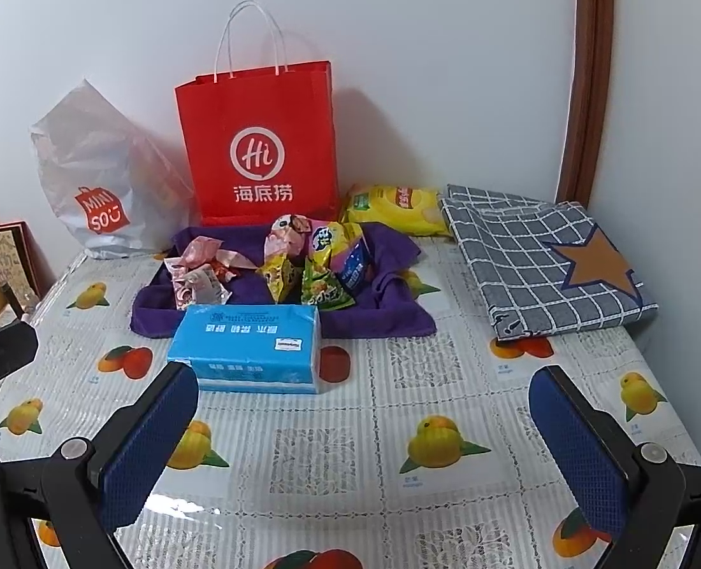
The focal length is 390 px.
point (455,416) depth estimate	37.0 centimetres.
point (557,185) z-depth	70.6 centimetres.
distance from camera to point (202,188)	58.2 centimetres.
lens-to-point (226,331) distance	39.4 centimetres.
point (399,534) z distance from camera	27.7 centimetres.
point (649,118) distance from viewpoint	42.9 centimetres.
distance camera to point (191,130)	51.8 centimetres.
